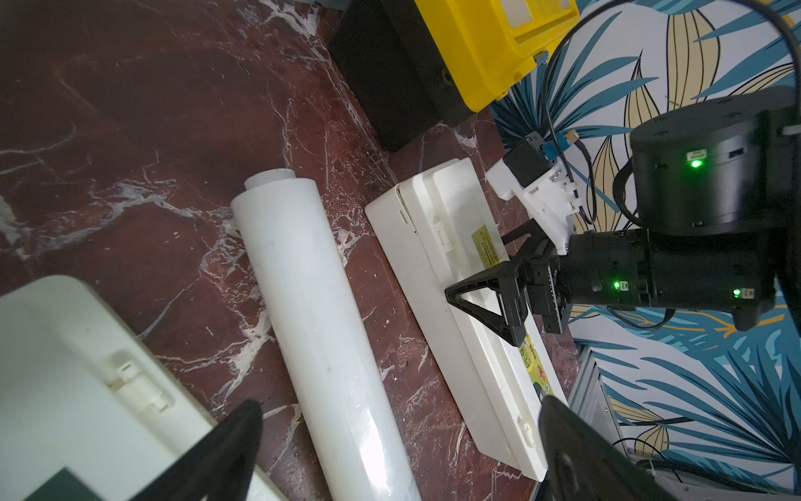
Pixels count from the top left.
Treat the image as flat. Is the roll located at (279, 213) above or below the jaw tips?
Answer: Above
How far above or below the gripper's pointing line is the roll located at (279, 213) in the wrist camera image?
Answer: Up by 1.8 centimeters
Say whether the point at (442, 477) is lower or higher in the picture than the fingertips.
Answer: Lower
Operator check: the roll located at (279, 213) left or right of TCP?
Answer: Left
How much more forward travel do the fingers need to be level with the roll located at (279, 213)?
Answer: 13.2 centimeters
